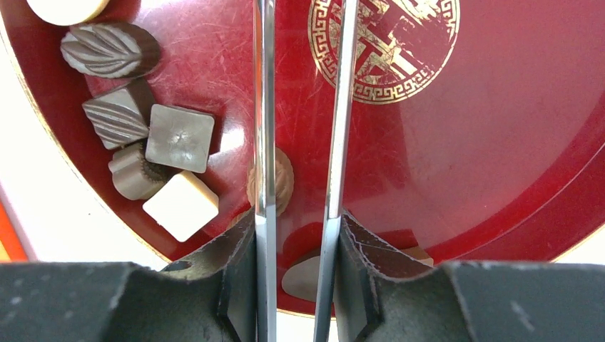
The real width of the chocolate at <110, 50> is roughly 0.8 inches.
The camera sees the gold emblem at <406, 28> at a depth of 5.6 inches.
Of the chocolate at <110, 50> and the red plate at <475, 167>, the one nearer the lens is the chocolate.
